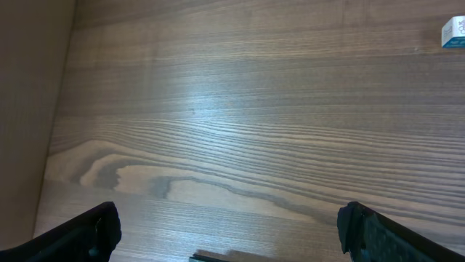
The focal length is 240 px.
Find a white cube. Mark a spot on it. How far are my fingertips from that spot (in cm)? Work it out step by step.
Where the fingertips would meet: at (230, 215), depth ≈ 9.5 cm
White cube: at (454, 28), depth ≈ 32.0 cm
Forward = object depth − fingertip depth = 32.0 − 9.5 = 22.5 cm
Right of the fingertips ≈ 30.4 cm
Down from the fingertips ≈ -17.5 cm
Straight-line distance = √(forward² + right² + down²) = √(22.5² + 30.4² + (-17.5)²) = 41.7 cm
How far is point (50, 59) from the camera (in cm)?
55.1
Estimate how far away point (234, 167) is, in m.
0.41
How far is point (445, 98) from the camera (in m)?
0.34
